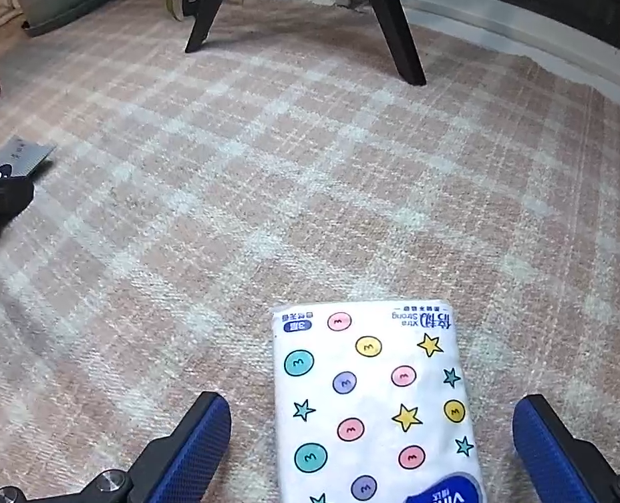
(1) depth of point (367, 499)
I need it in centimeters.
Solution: Approximately 8.4cm.
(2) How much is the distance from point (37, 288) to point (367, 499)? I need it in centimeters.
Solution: approx 16.6cm
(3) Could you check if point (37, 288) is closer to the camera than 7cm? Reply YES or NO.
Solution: NO.
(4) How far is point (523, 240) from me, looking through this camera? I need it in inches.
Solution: That's 6.3in.
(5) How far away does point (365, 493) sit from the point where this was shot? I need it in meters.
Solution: It's 0.085m away.
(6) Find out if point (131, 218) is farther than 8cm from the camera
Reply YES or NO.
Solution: YES.
